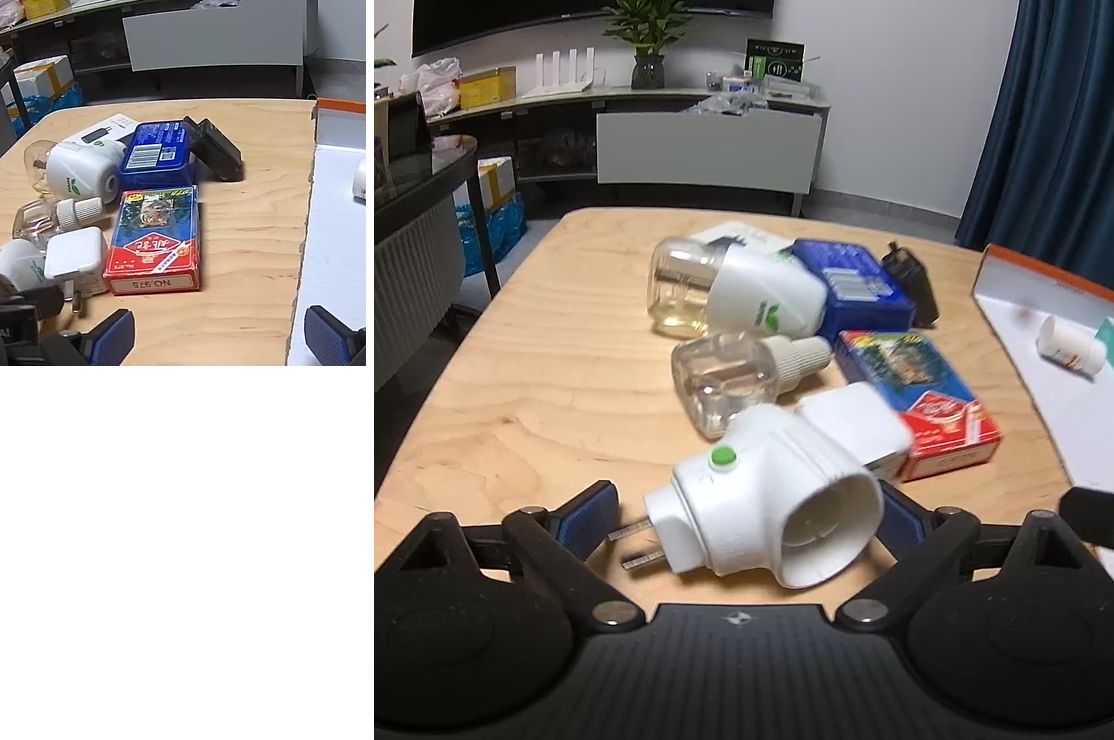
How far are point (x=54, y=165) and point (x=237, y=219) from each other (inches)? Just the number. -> 5.7
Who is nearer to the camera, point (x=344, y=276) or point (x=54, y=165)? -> point (x=344, y=276)
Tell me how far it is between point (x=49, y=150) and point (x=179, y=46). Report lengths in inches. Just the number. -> 35.9
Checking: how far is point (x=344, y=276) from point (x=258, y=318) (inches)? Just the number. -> 2.3
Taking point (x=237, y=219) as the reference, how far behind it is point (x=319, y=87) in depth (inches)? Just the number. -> 41.7
